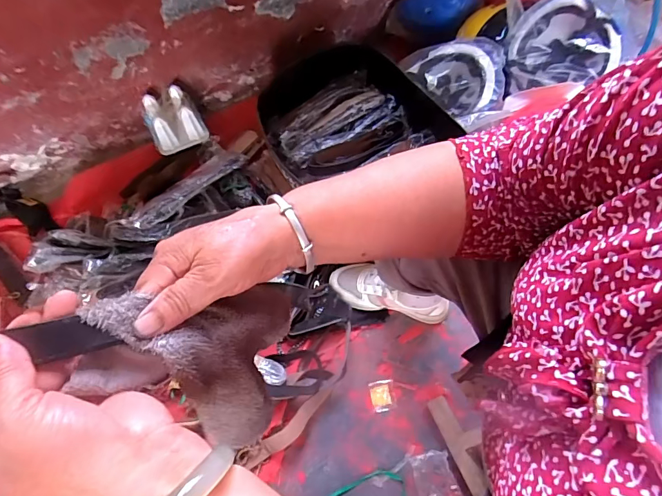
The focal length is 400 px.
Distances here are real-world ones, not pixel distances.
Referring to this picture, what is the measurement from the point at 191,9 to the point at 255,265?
81.6 cm

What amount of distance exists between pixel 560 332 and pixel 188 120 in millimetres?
896

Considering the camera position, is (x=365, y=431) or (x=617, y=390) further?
(x=365, y=431)

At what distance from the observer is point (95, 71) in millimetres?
852

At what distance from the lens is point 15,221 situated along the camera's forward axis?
915 mm

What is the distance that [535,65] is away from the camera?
94.9 centimetres

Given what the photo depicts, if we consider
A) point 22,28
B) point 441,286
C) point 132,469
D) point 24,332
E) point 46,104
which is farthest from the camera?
point 46,104

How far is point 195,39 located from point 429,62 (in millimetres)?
540

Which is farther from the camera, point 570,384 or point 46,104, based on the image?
point 46,104

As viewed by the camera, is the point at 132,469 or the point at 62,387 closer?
the point at 132,469

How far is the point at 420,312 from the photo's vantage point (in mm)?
796

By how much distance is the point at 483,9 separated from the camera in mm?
975

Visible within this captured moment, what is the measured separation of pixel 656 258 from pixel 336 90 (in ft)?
2.722

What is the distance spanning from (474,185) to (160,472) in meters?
0.277

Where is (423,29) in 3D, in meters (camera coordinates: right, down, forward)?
(0.247, -0.583, 1.070)

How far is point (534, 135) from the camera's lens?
0.948ft

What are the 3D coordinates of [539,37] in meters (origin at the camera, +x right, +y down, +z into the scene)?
(0.502, -0.508, 0.966)

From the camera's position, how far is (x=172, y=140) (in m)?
0.946

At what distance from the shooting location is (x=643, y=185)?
21.0 centimetres

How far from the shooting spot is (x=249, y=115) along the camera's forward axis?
114.2cm

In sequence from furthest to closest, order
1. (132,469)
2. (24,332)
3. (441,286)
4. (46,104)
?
1. (46,104)
2. (441,286)
3. (24,332)
4. (132,469)

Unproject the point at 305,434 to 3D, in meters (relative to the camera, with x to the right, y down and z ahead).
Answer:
(-0.046, 0.339, 0.731)

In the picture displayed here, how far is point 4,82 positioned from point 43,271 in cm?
40.2
